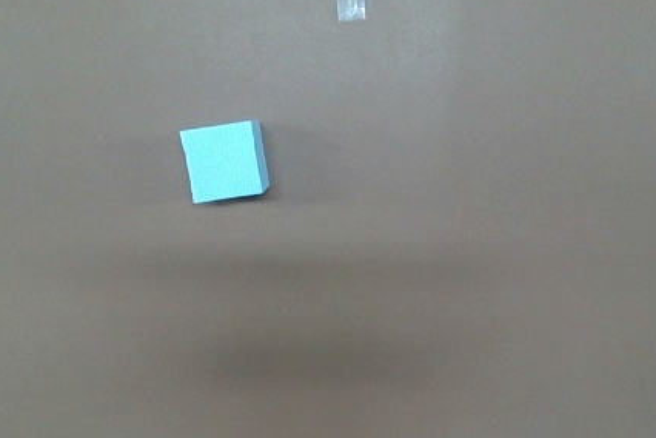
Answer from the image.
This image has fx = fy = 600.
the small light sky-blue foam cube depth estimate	498 mm
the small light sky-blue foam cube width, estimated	65 mm
